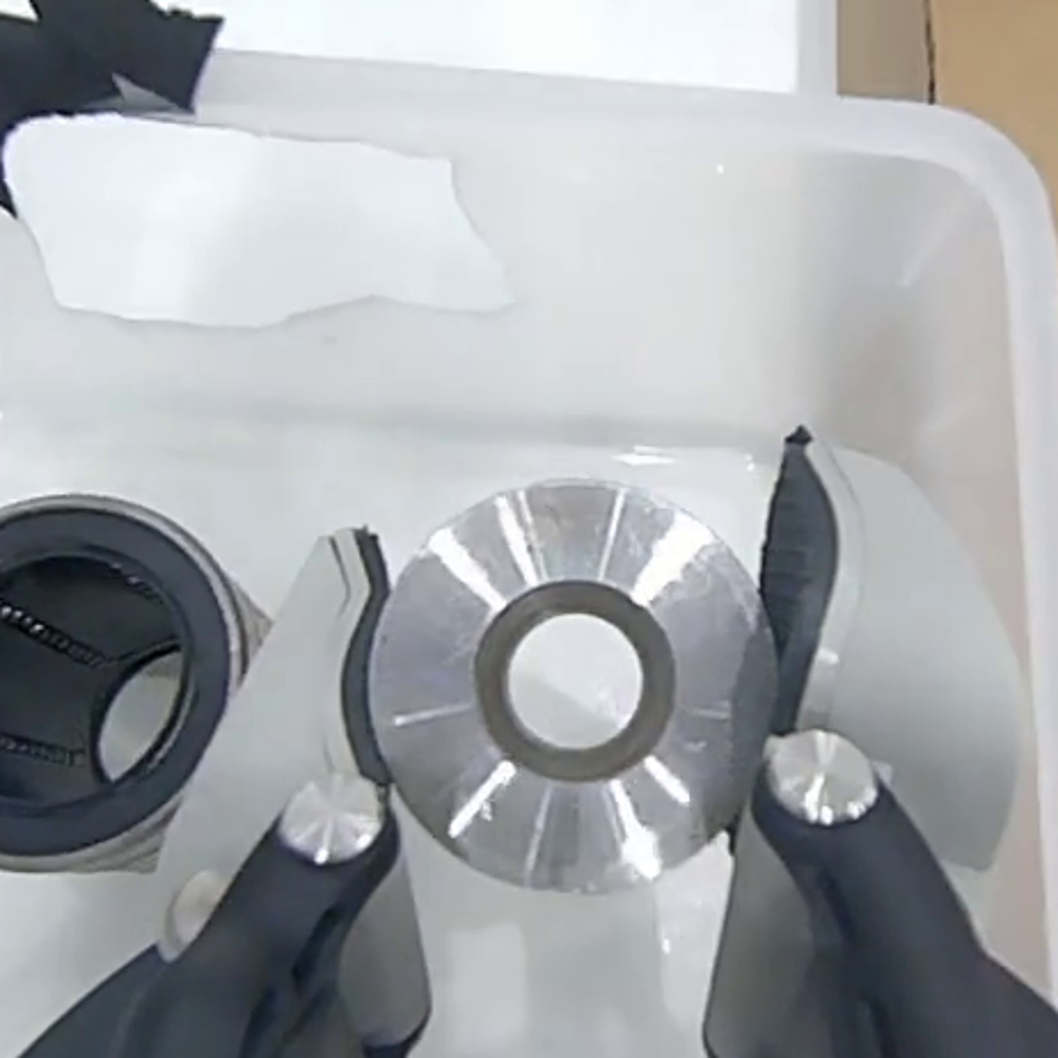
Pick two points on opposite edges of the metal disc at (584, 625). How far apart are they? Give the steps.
True size ~ 4.2 cm
Edge pixels: (513, 886), (623, 483)
Size in pixels = sqrt((623 - 513)**2 + (886 - 483)**2) = 418 px
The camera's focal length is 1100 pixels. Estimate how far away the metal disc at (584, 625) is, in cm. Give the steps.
Distance = focal length * true size / size in pixels = 1100 * 4.2 / 418 = 11.1 cm
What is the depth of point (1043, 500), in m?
0.139
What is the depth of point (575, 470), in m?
0.236
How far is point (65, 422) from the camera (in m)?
0.229
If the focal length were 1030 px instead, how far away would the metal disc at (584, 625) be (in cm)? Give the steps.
Distance = focal length * true size / size in pixels = 1030 * 4.2 / 418 = 10.3 cm
